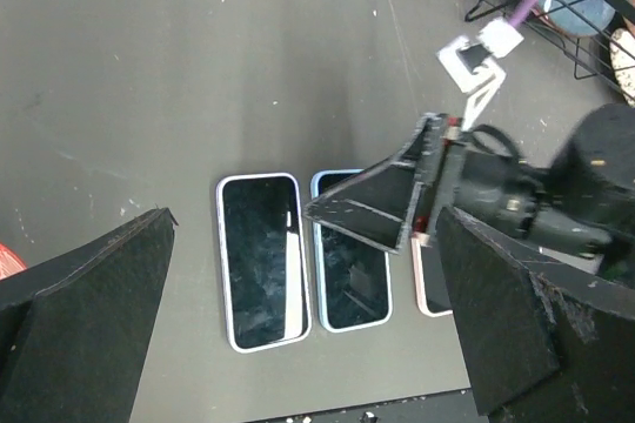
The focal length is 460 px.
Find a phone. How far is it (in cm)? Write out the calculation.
Position in the image: (263, 268)
Edge pixels: (255, 174), (271, 347)
Span in pixels = sqrt((271 - 255)^2 + (347 - 174)^2) = 174 px
True span ≈ 15.3 cm
Depth = focal length * true span / span in pixels = 460 * 15.3 / 174 = 40.4 cm
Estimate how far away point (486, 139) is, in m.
0.54
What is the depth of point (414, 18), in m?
0.52
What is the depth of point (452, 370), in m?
0.49
